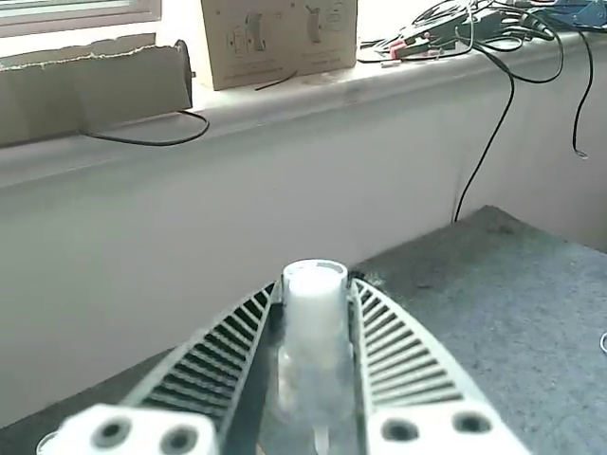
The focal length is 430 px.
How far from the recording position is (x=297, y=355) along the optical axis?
0.425 feet

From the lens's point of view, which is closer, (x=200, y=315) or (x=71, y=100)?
(x=71, y=100)

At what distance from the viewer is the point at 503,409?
39.4 centimetres

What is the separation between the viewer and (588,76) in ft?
2.523

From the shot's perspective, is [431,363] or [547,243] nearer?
[431,363]

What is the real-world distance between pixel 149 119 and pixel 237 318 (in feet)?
0.938

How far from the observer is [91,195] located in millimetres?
392

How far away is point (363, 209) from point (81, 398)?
40.2 cm

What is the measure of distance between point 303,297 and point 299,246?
16.56 inches

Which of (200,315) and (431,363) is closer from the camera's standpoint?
(431,363)

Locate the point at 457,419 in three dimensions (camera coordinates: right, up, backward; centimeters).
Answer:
(2.8, -3.4, -7.7)

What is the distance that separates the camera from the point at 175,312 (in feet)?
1.585

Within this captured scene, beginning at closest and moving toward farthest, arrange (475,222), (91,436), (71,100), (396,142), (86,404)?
(91,436)
(71,100)
(86,404)
(396,142)
(475,222)

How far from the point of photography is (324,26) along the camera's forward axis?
0.495 m

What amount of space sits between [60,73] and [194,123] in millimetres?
106

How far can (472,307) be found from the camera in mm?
524

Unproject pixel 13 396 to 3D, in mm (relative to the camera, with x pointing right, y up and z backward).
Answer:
(-281, -166, -416)

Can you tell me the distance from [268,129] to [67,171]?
0.201 metres

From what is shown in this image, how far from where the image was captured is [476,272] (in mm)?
586

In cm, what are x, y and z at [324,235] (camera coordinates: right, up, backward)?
(3.0, -1.2, -56.9)

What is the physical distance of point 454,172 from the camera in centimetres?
67.3

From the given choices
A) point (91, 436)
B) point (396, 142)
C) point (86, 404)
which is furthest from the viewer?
point (396, 142)

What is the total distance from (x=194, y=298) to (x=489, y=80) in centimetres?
52.2
